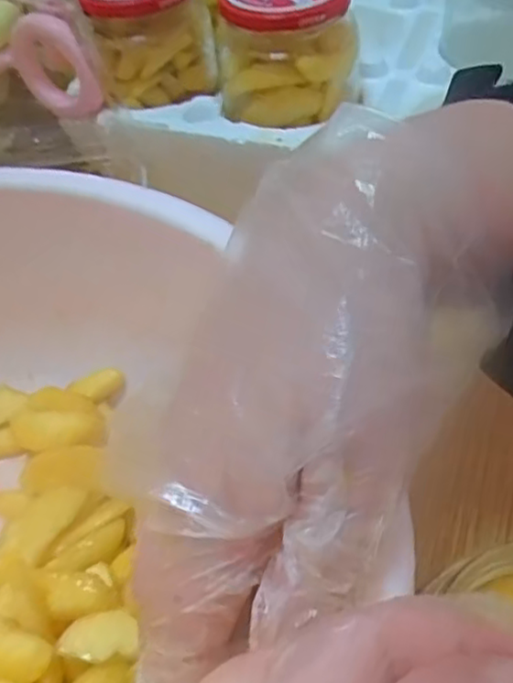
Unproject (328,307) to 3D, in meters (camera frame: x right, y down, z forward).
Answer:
(0.017, -0.008, 0.165)

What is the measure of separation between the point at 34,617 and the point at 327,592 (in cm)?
12.1

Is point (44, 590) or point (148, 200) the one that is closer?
point (44, 590)

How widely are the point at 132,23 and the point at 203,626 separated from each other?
33.5 cm

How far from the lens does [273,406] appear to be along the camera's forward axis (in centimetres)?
16.5

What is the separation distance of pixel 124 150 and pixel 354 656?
35.3 cm

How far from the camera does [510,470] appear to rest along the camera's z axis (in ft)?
1.015

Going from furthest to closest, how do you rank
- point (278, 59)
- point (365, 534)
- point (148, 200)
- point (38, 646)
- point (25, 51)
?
point (25, 51), point (278, 59), point (148, 200), point (38, 646), point (365, 534)

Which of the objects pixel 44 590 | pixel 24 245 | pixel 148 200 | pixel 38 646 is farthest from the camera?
pixel 24 245

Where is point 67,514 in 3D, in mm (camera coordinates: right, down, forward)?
(-78, 71, 283)

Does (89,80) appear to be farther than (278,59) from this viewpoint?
Yes

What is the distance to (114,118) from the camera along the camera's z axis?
1.331 feet

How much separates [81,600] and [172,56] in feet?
1.007

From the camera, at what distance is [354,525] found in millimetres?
163

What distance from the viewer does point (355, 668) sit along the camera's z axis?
117 millimetres

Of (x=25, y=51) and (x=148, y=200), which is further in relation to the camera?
(x=25, y=51)

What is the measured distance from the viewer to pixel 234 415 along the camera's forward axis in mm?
169

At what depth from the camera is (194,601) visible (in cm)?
17.1

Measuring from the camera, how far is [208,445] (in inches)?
6.73

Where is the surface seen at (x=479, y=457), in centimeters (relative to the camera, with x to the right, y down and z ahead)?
(10.2, 5.3, 31.1)

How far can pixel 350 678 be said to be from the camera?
0.115 metres

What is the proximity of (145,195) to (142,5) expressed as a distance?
16.3 centimetres

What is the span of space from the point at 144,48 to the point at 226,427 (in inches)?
11.84
